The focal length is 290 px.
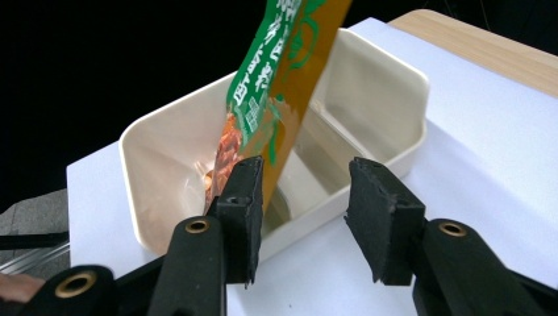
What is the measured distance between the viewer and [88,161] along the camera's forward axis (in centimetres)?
37.7

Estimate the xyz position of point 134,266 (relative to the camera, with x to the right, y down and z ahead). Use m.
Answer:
(-0.136, 0.103, 0.269)

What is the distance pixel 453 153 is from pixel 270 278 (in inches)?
8.23

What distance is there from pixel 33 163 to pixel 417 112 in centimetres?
125.6

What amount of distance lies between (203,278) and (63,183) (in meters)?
1.343

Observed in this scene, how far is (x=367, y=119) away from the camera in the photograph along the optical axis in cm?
30.9

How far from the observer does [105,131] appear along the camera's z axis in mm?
1017

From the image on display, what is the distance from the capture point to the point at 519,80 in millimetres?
350

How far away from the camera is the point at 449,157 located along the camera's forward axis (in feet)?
0.902

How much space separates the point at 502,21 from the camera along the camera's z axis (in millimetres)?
1146

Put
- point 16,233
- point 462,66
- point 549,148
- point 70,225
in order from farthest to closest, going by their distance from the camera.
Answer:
point 16,233 > point 462,66 > point 70,225 > point 549,148

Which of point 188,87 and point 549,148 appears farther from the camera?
point 188,87

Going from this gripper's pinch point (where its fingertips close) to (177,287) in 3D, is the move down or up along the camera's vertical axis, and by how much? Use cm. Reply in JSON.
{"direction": "down", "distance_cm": 1.6}

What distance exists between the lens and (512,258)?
0.207 meters

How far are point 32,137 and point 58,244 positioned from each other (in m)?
0.449

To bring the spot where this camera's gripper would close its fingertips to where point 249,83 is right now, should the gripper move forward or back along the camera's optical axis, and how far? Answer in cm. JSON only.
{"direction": "forward", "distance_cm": 12.2}

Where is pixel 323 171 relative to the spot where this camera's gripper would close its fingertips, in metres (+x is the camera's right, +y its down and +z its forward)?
(0.036, 0.008, 0.178)

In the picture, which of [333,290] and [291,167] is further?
[291,167]

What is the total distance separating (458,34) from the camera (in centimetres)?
42.9

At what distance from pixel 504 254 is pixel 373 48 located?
0.194m

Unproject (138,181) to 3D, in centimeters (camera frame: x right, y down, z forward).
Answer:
(-11.2, 1.9, 22.9)

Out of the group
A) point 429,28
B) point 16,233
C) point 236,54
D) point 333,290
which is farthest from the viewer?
point 16,233

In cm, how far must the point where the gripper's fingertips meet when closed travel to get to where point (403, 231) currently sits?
4.8

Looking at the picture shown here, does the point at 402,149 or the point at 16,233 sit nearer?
the point at 402,149

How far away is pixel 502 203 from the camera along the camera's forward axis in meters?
0.235

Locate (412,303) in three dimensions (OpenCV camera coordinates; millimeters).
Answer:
(95, 104, 202)

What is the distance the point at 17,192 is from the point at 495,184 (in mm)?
1439
